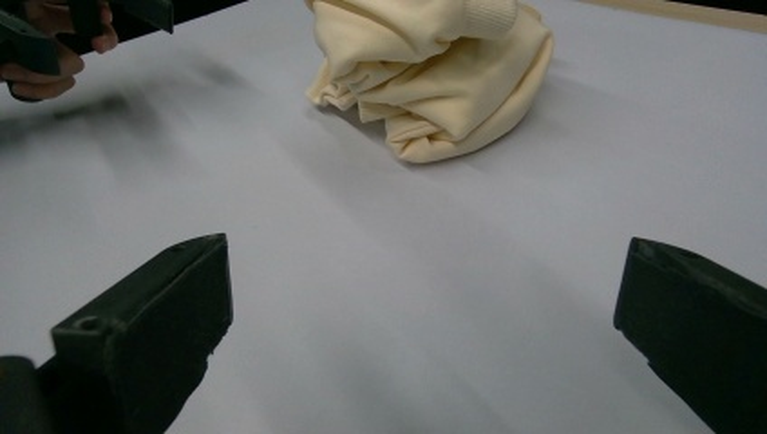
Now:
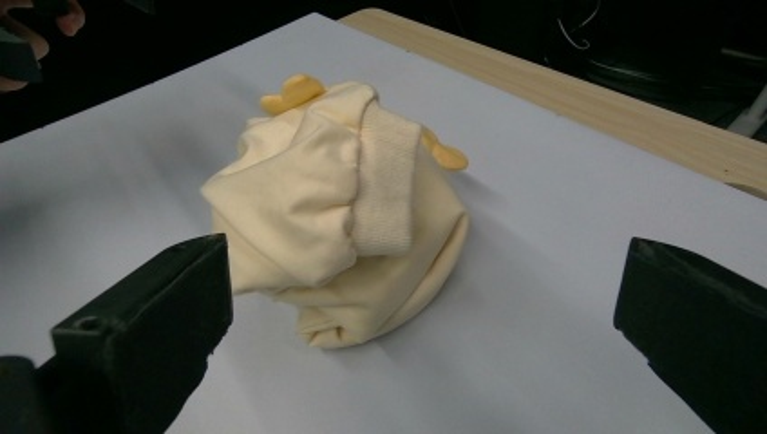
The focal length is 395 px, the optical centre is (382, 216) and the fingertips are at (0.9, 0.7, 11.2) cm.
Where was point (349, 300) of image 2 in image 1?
[449, 88]
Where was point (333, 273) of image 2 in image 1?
[446, 35]
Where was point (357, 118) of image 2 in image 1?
out of view
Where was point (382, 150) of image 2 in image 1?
out of view
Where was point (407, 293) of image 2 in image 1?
[499, 103]
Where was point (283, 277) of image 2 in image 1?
[394, 41]
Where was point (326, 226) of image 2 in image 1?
out of view
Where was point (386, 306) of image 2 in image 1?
[482, 104]
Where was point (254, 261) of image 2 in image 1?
[364, 28]
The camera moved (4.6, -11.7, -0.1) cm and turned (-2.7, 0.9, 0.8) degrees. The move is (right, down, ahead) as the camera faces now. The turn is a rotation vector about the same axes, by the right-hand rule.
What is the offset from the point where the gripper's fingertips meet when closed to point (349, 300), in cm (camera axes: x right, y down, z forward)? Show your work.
Match in image 1: (449, 88)
Lens distortion: small
Corrected for the turn = (449, 88) rotated by (2.7, -0.9, -0.8) degrees = (442, 67)
Shift in y = 67 - 300 = -233 px
Pixels from centre = 67 - 216 = -149 px
Depth = (focal length · move down - pixels from centre · move ahead) / shift = (395 · (-11.7) - (-149) · (-0.1)) / (-233) = (-4621.5 - 14.9) / (-233) = -4636.4 / (-233) = 19.9 cm
Right of the camera = (x - centre x) · depth / focal length = (349 - 382) · 19.9 / 395 = -1.7 cm
Down from the camera = (y - centre y) · depth / focal length = (300 - 216) · 19.9 / 395 = 4.2 cm
From the fingertips = (right, down, depth) - fingertips = (-1.7, 4.2, 19.9) - (0.9, 0.7, 11.2) = (-2.6, 3.5, 8.7) cm
Between the fingers? no
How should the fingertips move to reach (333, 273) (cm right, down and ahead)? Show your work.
Match in image 1: (446, 35)
Lens distortion: small
Corrected for the turn = (446, 35) rotated by (2.7, -0.9, -0.8) degrees = (438, 12)
Shift in y = 12 - 273 = -261 px
Pixels from centre = 12 - 216 = -204 px
Depth = (focal length · move down - pixels from centre · move ahead) / shift = (395 · (-11.7) - (-204) · (-0.1)) / (-261) = (-4621.5 - 20.4) / (-261) = -4641.9 / (-261) = 17.8 cm
Right of the camera = (x - centre x) · depth / focal length = (333 - 382) · 17.8 / 395 = -2.2 cm
Down from the camera = (y - centre y) · depth / focal length = (273 - 216) · 17.8 / 395 = 2.6 cm
From the fingertips = (right, down, depth) - fingertips = (-2.2, 2.6, 17.8) - (0.9, 0.7, 11.2) = (-3.1, 1.9, 6.6) cm
Between the fingers? no
